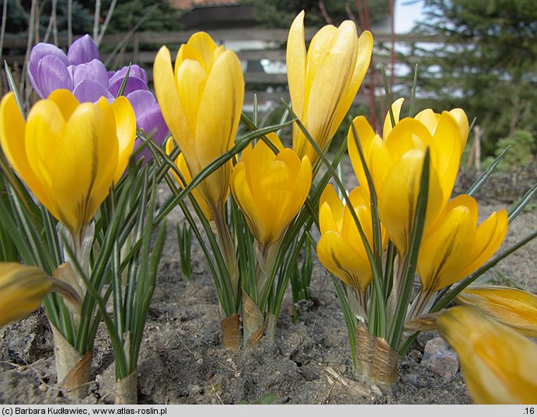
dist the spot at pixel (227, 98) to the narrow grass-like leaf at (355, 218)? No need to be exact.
~5 centimetres

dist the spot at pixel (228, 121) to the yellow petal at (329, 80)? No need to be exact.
~3 centimetres

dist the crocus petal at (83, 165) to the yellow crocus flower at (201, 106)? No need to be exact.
~3 centimetres

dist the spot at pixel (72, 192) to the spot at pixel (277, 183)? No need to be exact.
~5 centimetres

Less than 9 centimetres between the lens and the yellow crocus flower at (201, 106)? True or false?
False.

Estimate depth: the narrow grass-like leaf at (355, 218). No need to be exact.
I'd say 19 centimetres.

